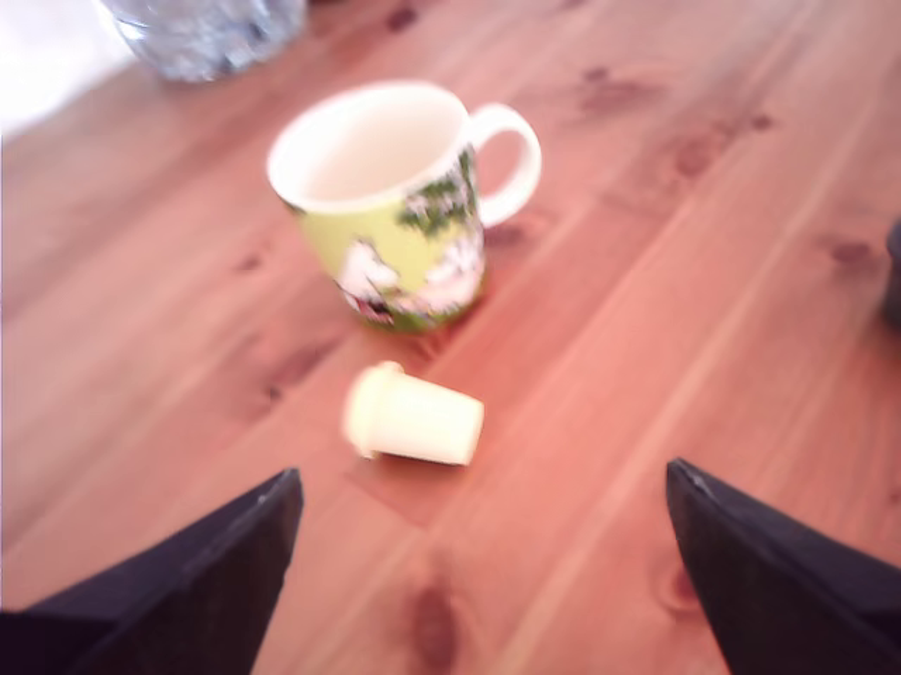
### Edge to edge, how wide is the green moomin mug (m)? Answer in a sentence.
The width of the green moomin mug is 0.102 meters.

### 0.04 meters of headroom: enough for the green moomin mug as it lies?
no

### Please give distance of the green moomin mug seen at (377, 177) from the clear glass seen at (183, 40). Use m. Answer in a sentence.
Going straight from the green moomin mug seen at (377, 177) to the clear glass seen at (183, 40) covers 0.294 meters.

